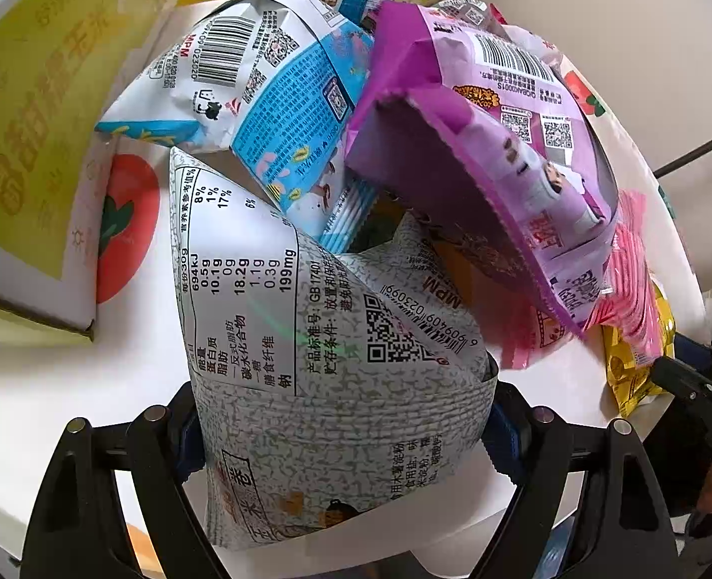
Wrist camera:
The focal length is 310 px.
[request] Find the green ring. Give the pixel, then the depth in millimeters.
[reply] Not in view.
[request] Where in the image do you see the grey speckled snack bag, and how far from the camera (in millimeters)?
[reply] (301, 344), 65 mm
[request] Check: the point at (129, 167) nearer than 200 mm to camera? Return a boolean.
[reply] True
